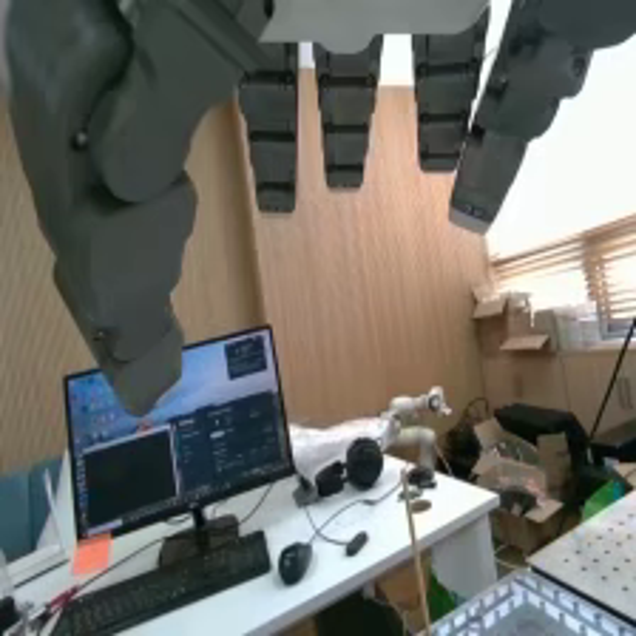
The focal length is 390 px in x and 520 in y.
Question: The spot at (86, 362) further away than the spot at (123, 484)? Answer yes or no.
Answer: Yes.

Question: What is the Euclidean distance between the spot at (89, 538) and the spot at (572, 285)? Reply in plain English.
Answer: roughly 3.173 m

Question: how far the spot at (123, 484) from the spot at (438, 543)
Reply in plain English.
Answer: About 0.769 m apart.

Question: Tell me how far into the scene the spot at (89, 538) sits, measured from the camera. Reply in plain English.
Answer: Its depth is about 0.929 m.

Question: What is the depth value of the spot at (572, 285)? Reply in plain English.
Answer: The spot at (572, 285) sits about 2.886 m away.

